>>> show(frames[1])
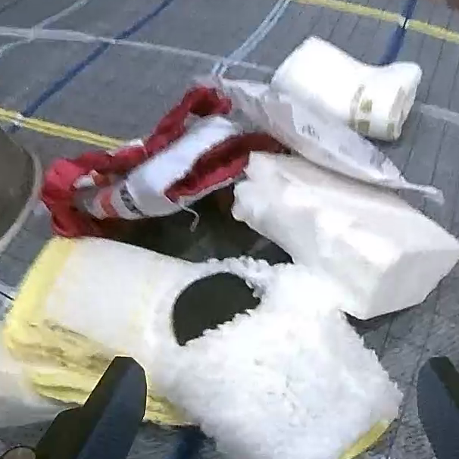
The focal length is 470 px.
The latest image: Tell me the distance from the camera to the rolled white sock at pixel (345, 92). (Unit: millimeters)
The rolled white sock at pixel (345, 92) sits about 255mm away.

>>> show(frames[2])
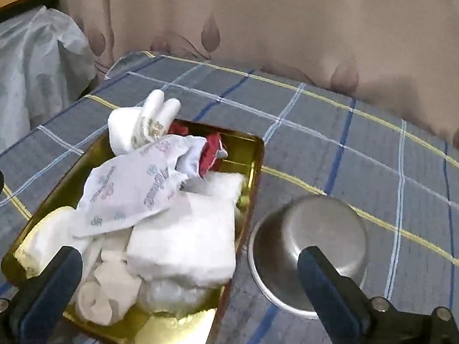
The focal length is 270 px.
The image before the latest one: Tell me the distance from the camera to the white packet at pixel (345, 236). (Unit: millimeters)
Estimated at 156mm.

